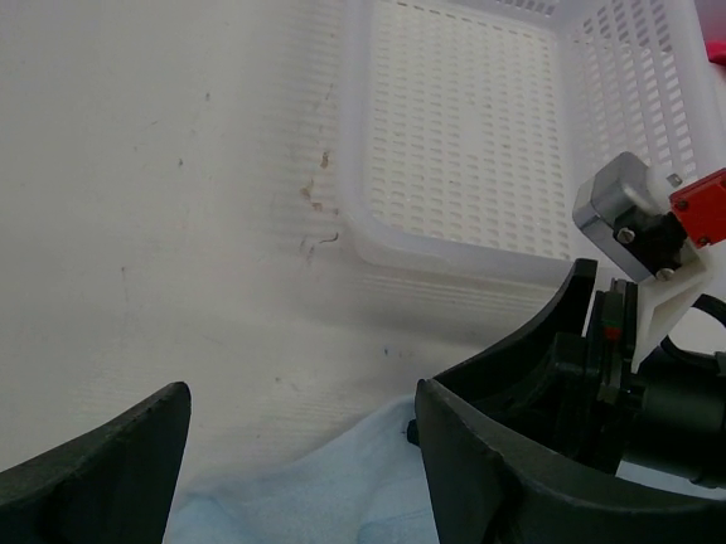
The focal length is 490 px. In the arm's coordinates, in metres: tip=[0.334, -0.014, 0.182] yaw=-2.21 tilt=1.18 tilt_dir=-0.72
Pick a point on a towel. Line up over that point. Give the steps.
Towel: at (332, 528)
Going straight down, the gripper lands at: (261, 431)
Error right in the image ≈ 0.042 m
Error up in the image ≈ -0.055 m
Image right, in the arm's axes = (cos(yaw), sin(yaw)) = (cos(-2.21), sin(-2.21)) = (-0.597, -0.803)
Image up, in the arm's axes = (-sin(yaw), cos(yaw)) = (0.803, -0.597)
Move = error right * image right + error up * image up = 0.042 * (-0.597, -0.803) + (-0.055) * (0.803, -0.597) = (-0.069, -0.001) m
New position = tip + move = (0.334, -0.014) + (-0.069, -0.001) = (0.265, -0.015) m
Length of the move = sqrt((-0.069)^2 + (-0.001)^2) = 0.069 m
Already lined up (within 0.02 m)? 0.069 >= 0.02, so no
